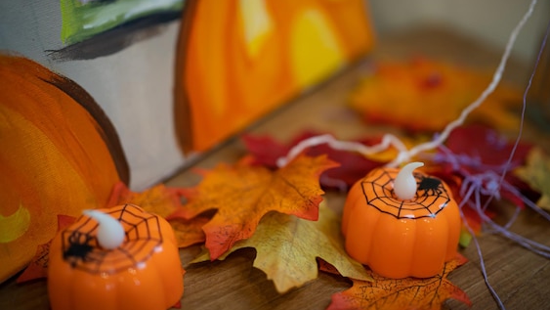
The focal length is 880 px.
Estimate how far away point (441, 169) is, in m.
0.40
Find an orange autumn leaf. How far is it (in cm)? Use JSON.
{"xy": [431, 96], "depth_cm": 47.5}
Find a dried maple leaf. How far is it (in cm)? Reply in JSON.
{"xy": [297, 249], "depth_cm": 35.4}
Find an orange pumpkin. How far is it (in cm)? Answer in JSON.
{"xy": [401, 223], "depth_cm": 34.3}
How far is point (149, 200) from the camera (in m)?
0.37
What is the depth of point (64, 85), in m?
0.35
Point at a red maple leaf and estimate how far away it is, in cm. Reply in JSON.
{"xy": [330, 175], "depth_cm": 40.2}
